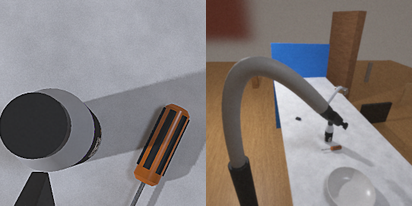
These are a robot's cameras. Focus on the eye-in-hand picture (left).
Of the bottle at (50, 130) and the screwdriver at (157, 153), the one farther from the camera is the screwdriver.
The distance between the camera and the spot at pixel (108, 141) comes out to 328 mm.
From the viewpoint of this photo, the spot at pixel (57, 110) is 193 mm away.
